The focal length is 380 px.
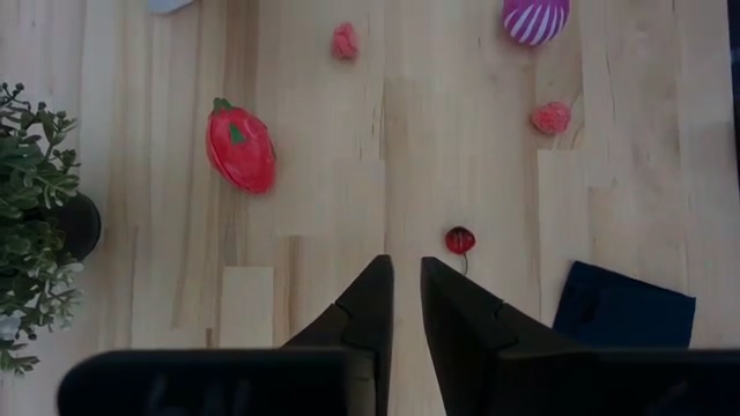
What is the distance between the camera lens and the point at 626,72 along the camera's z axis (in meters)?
0.351

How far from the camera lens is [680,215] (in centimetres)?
34.5

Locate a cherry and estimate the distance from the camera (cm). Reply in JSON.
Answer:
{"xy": [460, 240], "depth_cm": 30.9}

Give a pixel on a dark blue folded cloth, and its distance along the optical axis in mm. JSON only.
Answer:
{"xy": [624, 310], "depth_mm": 318}

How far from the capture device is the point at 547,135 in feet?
1.115

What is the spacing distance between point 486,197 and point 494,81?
0.106m

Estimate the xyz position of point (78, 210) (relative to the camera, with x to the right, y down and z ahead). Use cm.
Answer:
(-23.0, -0.1, 28.9)

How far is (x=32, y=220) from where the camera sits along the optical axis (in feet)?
0.615

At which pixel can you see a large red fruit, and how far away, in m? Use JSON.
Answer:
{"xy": [241, 147], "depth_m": 0.274}

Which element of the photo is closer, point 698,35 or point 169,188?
point 169,188

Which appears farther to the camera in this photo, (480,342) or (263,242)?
(263,242)

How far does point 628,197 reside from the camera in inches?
13.47

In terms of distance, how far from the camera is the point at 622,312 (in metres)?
0.318

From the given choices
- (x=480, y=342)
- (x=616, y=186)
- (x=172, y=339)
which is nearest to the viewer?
(x=480, y=342)

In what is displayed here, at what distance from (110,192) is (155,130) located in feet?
0.208

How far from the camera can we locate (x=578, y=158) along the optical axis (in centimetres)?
34.1

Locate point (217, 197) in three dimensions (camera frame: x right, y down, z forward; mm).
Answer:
(-130, -12, 314)

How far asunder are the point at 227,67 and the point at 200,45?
3.0 centimetres

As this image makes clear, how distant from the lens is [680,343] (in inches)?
12.66

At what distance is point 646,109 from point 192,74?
41.6 centimetres
